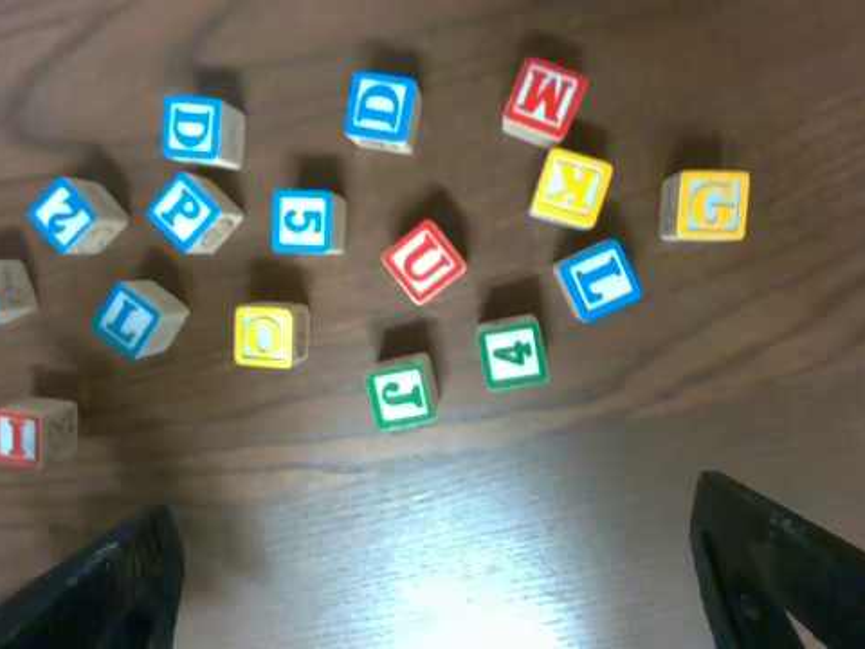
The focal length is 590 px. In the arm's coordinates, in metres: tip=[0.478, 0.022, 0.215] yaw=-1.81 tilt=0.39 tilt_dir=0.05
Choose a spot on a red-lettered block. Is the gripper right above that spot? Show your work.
Red-lettered block: at (426, 264)
Where the gripper would land: (467, 365)
Offset right in the image ≈ -0.019 m
Offset up in the image ≈ 0.053 m
Image right, in the arm's axes = (cos(yaw), sin(yaw)) = (cos(-1.81), sin(-1.81)) = (-0.237, -0.972)
Image up, in the arm's axes = (-sin(yaw), cos(yaw)) = (0.972, -0.237)
Move = offset right × image right + offset up × image up = -0.019 × (-0.237, -0.972) + 0.053 × (0.972, -0.237) = (0.056, 0.006) m
Target = tip + move = (0.478, 0.022) + (0.056, 0.006) = (0.534, 0.028) m
Distance to move = √(0.056² + 0.006²) = 0.056 m
Lined up (within 0.02 m)? 0.056 ≥ 0.02, so no
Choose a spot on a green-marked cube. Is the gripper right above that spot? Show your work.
Green-marked cube: at (514, 357)
Where the gripper would land: (467, 365)
Offset right in the image ≈ 0.024 m
Offset up in the image ≈ 0.008 m
Image right, in the arm's axes = (cos(yaw), sin(yaw)) = (cos(-1.81), sin(-1.81)) = (-0.237, -0.972)
Image up, in the arm's axes = (-sin(yaw), cos(yaw)) = (0.972, -0.237)
Move = offset right × image right + offset up × image up = 0.024 × (-0.237, -0.972) + 0.008 × (0.972, -0.237) = (0.002, -0.025) m
Target = tip + move = (0.478, 0.022) + (0.002, -0.025) = (0.480, -0.003) m
Distance to move = √(0.002² + (-0.025)²) = 0.025 m
Lined up (within 0.02 m)? 0.025 ≥ 0.02, so no
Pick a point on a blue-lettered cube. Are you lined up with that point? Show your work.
Blue-lettered cube: at (381, 127)
Where the gripper would land: (467, 365)
Offset right in the image ≈ -0.040 m
Offset up in the image ≈ 0.118 m
Image right, in the arm's axes = (cos(yaw), sin(yaw)) = (cos(-1.81), sin(-1.81)) = (-0.237, -0.972)
Image up, in the arm's axes = (-sin(yaw), cos(yaw)) = (0.972, -0.237)
Move = offset right × image right + offset up × image up = -0.040 × (-0.237, -0.972) + 0.118 × (0.972, -0.237) = (0.124, 0.011) m
Target = tip + move = (0.478, 0.022) + (0.124, 0.011) = (0.602, 0.033) m
Distance to move = √(0.124² + 0.011²) = 0.124 m
Lined up (within 0.02 m)? 0.124 ≥ 0.02, so no
